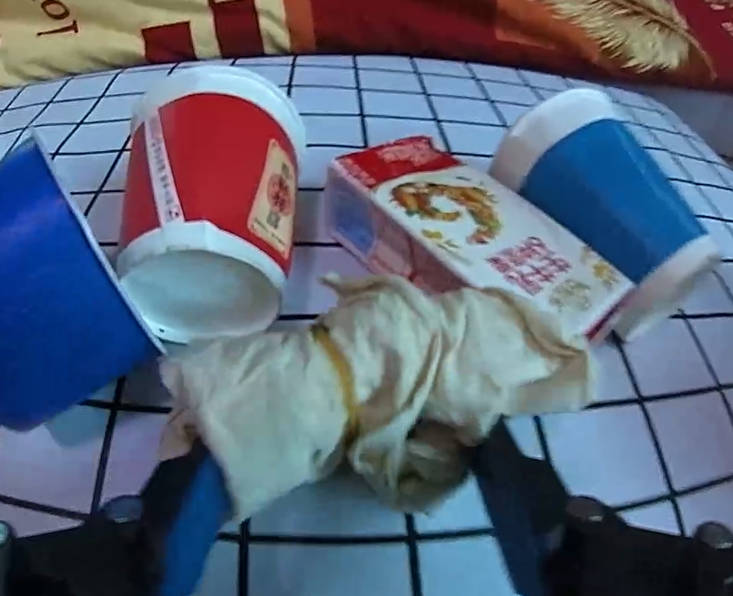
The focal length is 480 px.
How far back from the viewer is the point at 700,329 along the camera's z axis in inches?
6.96

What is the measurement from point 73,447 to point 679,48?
0.587 m

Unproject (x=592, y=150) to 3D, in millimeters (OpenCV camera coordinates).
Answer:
(84, -54, 156)

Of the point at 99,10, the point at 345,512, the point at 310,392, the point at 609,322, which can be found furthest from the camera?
the point at 99,10

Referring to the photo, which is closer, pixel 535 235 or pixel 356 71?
pixel 535 235

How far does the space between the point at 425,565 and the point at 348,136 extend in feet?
0.704

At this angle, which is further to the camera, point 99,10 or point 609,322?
point 99,10

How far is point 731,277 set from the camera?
0.204 metres

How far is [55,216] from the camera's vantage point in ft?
0.281

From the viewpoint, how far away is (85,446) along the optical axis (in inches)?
4.91

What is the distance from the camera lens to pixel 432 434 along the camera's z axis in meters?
0.104

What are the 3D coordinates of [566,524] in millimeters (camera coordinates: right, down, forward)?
(35, 40, 72)

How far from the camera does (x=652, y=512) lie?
12.3 cm

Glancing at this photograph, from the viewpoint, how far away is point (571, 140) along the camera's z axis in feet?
0.521

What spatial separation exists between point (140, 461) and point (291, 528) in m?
0.050

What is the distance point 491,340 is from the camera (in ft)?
0.351

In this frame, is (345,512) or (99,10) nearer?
(345,512)

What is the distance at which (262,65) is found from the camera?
12.47 inches

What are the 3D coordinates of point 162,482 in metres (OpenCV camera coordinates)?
(-0.040, 0.037, 0.083)

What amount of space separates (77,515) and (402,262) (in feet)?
0.432

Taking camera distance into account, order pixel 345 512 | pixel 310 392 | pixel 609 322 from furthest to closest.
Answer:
pixel 609 322, pixel 345 512, pixel 310 392

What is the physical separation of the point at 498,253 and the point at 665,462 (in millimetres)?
96

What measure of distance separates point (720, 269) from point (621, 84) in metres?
0.273
